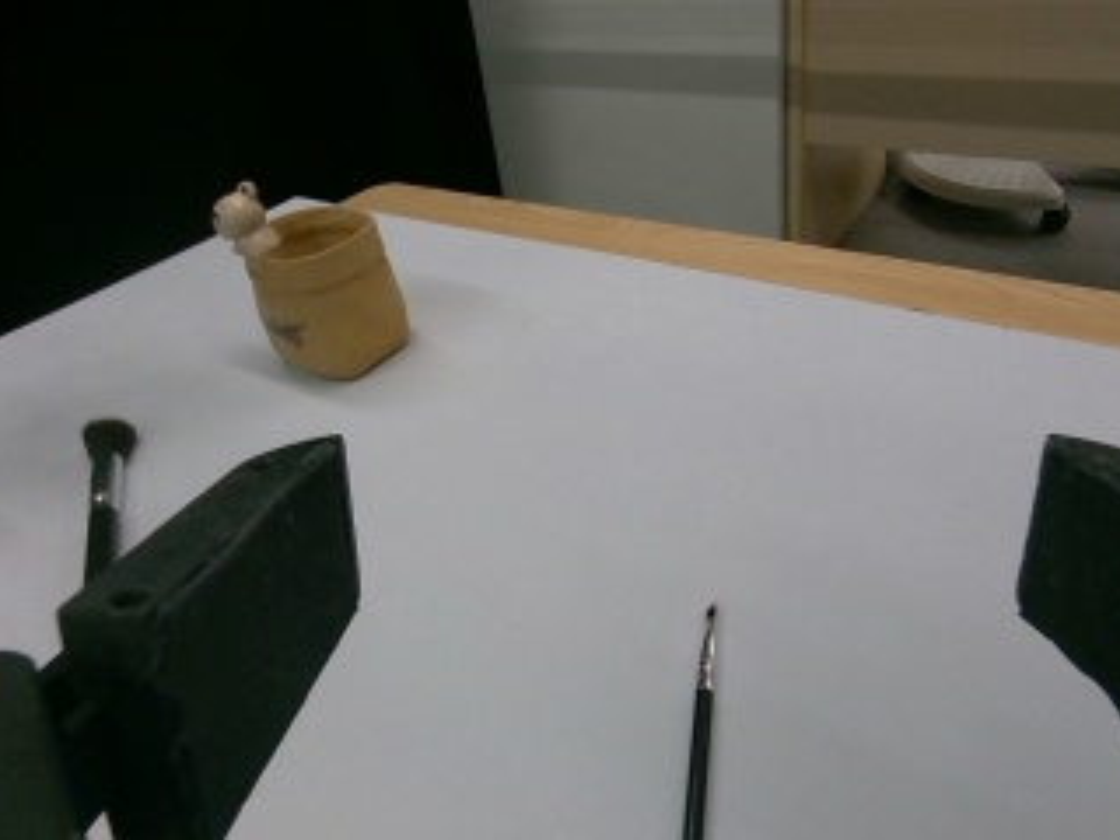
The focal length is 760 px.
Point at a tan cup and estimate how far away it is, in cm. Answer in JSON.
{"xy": [327, 295], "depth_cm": 40.3}
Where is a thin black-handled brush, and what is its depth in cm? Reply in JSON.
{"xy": [110, 435], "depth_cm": 39.6}
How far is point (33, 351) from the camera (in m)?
0.516
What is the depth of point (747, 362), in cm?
39.9
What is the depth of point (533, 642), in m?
0.275
